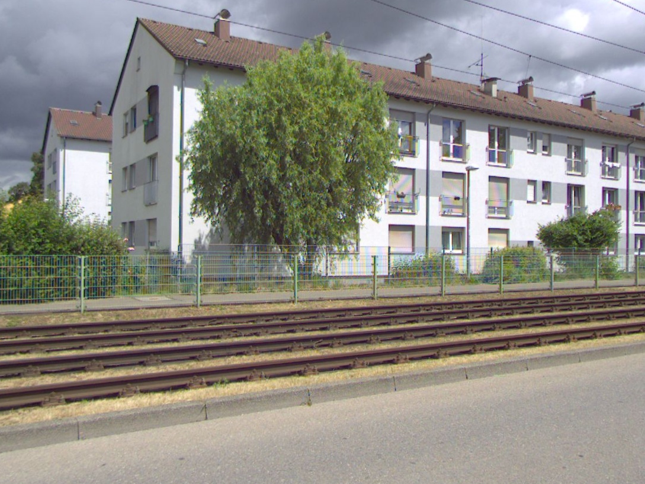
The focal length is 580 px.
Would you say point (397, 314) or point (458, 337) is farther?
point (397, 314)

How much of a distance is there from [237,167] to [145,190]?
750cm

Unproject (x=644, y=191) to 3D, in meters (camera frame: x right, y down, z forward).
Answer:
(21.68, -3.28, 41.15)

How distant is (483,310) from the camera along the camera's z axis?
13.7 metres

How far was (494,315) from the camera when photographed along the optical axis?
11.7m

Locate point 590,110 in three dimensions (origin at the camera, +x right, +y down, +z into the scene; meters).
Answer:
(19.07, -9.09, 43.27)

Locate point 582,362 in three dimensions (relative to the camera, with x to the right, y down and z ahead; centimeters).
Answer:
(310, 139, 726)

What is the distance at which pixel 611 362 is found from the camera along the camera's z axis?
737cm

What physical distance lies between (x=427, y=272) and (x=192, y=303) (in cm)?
995

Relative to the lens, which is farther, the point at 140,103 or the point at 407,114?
the point at 407,114

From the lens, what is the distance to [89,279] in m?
13.7

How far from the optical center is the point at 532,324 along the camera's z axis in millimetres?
11441

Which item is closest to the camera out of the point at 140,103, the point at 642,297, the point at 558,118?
the point at 642,297

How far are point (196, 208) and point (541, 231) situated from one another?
66.2ft

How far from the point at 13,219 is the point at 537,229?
26.6m

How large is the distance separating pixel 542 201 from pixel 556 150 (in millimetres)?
3334

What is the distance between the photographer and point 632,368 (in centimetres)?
706

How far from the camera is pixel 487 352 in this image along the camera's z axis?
770 centimetres

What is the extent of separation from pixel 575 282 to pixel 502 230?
512 inches

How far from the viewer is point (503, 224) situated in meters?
33.7

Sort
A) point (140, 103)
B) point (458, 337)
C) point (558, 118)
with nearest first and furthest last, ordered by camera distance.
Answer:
point (458, 337)
point (140, 103)
point (558, 118)

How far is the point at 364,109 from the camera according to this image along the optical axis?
2068 centimetres

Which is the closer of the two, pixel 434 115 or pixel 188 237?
pixel 188 237
